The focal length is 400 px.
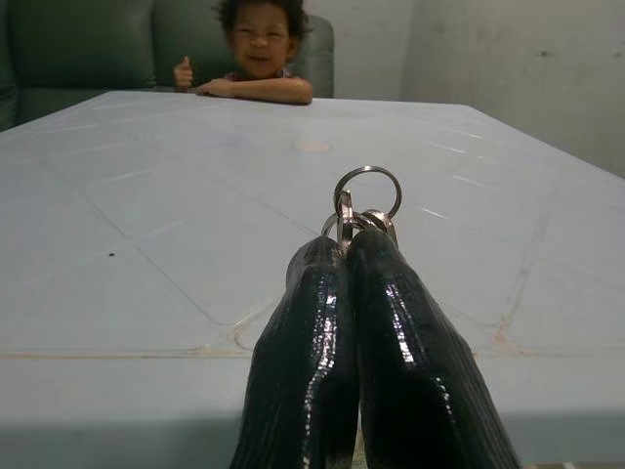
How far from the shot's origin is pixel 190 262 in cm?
25.2

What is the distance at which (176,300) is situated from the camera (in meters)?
0.218

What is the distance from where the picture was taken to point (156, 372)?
0.175 m

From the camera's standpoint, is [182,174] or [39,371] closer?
[39,371]

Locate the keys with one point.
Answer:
[367,200]

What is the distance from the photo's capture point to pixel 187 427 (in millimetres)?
160

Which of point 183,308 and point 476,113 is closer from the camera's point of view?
point 183,308

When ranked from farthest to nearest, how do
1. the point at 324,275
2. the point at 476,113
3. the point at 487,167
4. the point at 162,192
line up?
the point at 476,113 > the point at 487,167 > the point at 162,192 > the point at 324,275

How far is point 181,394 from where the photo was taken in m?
0.166

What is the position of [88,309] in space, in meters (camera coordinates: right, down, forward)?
(-0.116, 0.039, 0.207)

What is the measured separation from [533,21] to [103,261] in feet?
3.541

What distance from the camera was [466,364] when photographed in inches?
2.45

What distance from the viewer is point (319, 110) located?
78.2 cm

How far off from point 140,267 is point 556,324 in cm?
24.6

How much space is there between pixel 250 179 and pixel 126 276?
18.2 centimetres

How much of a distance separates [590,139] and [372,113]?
45.4 centimetres

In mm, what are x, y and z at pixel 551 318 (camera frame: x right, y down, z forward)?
(138, 48, 226)

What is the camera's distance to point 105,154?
1.437 feet
